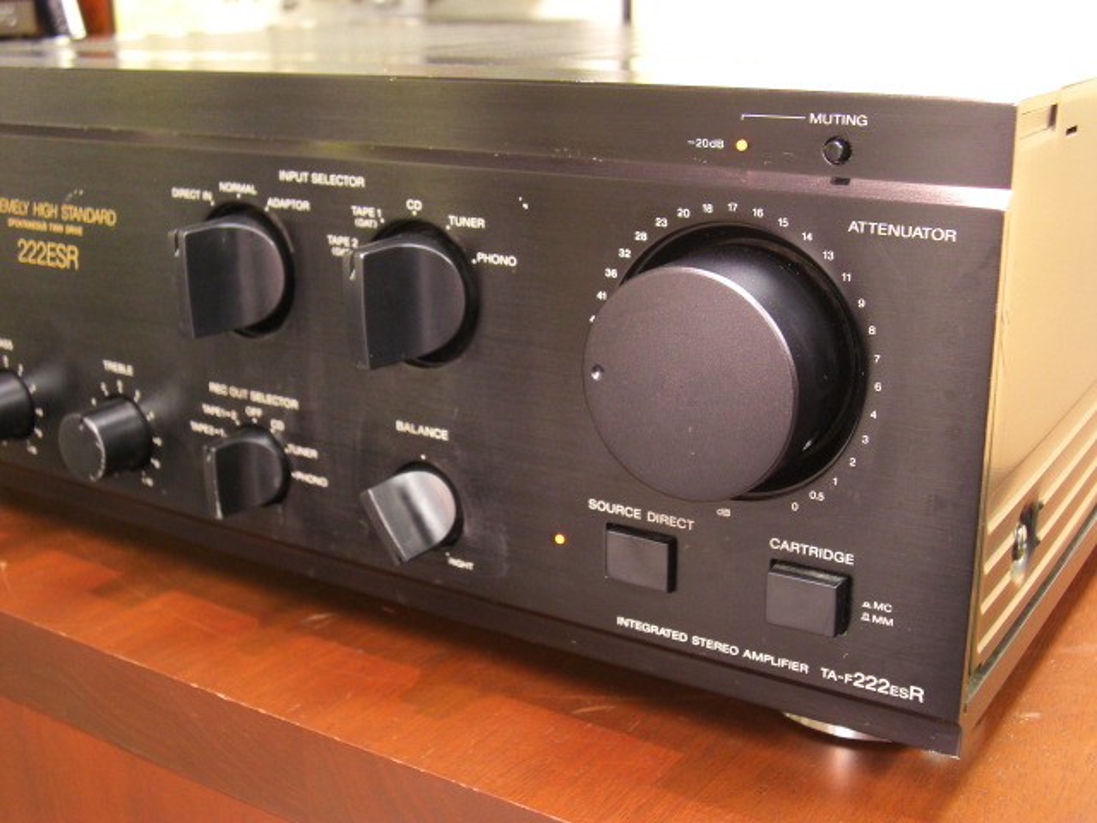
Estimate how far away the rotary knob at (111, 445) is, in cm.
40.2
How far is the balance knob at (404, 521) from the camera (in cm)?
34.6
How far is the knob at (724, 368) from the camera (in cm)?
28.9
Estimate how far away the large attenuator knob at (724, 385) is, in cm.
28.9
